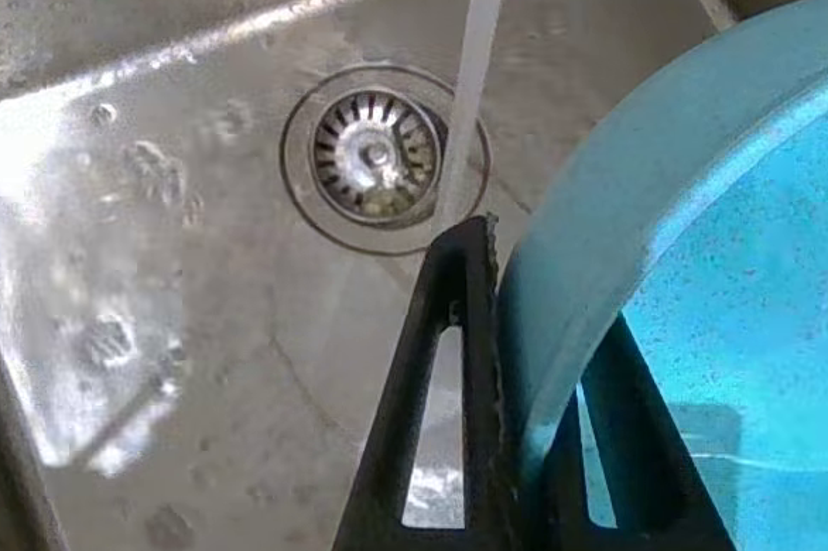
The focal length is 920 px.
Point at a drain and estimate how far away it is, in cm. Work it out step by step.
Position in the image: (361, 130)
Opposite edges: (361, 251), (368, 66)
Span in pixels = √((368 − 361)² + (251 − 66)²) = 185 px
Actual span ≈ 10.7 cm
Distance from the camera = focal length × actual span / span in pixels = 920 × 10.7 / 185 = 53.2 cm
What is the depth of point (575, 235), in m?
0.107
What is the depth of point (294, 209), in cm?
49.3
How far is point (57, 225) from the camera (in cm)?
47.5
